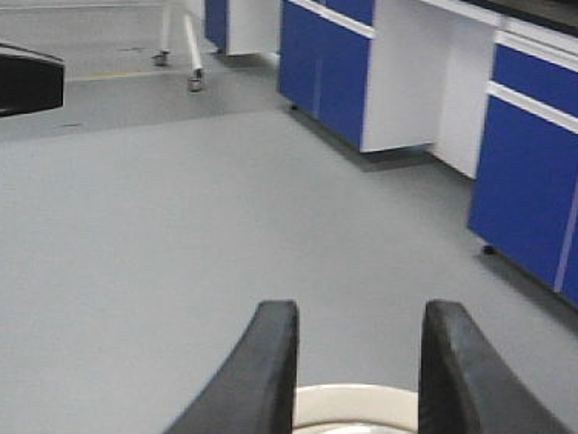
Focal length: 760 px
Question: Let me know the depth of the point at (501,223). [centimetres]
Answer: I'd say 211 cm.

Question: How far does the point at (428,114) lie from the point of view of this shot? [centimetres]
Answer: Somewhere near 284 cm.

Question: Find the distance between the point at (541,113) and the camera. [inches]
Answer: It's about 74 in away.

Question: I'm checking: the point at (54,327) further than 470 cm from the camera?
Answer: No

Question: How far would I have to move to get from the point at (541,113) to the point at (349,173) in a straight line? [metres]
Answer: They're about 1.04 m apart.

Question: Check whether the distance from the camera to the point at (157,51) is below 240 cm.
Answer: No

